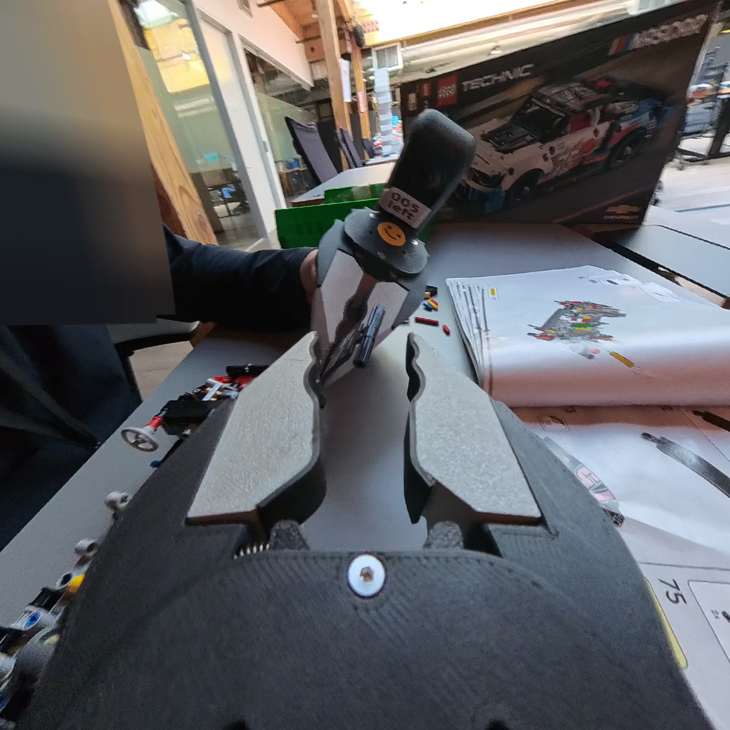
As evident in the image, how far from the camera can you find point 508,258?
480 millimetres

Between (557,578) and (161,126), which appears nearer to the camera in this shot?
(557,578)

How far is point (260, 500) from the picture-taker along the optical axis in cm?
6.5

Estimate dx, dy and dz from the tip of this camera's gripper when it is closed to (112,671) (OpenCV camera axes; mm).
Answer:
(-33, 54, -113)

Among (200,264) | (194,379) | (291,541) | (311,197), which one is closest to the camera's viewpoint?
(291,541)

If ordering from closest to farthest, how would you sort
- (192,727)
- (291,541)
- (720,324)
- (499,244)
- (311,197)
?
(192,727)
(291,541)
(720,324)
(499,244)
(311,197)

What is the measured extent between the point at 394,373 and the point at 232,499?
236 millimetres

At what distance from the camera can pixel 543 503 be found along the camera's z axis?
6.5cm

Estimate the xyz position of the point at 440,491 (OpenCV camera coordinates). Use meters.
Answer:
(0.017, 0.028, 0.068)

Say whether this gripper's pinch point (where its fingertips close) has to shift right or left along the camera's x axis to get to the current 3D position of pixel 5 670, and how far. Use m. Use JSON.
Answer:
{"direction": "left", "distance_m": 0.152}

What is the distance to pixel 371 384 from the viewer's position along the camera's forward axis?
0.29 metres

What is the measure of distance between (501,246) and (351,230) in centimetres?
40.0

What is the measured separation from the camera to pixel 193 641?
0.140 ft

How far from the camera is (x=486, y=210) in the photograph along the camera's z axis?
0.65m

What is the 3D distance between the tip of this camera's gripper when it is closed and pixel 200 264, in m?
0.33

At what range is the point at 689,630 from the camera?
0.12 meters

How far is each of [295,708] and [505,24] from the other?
7.78m

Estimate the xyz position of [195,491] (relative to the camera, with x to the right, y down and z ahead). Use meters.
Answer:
(-0.037, 0.028, 0.067)

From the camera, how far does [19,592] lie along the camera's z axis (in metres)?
0.18

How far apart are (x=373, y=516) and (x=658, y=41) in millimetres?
690

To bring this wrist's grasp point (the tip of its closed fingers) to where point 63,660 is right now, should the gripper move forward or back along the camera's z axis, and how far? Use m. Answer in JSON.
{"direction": "back", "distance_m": 0.109}

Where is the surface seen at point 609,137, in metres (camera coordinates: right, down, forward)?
(0.388, -0.362, 0.486)

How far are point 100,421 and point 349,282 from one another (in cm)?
28.4

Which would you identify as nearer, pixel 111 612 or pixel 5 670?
pixel 111 612

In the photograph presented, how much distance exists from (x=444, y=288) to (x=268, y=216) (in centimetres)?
515.9

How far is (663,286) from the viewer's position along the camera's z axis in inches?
13.56
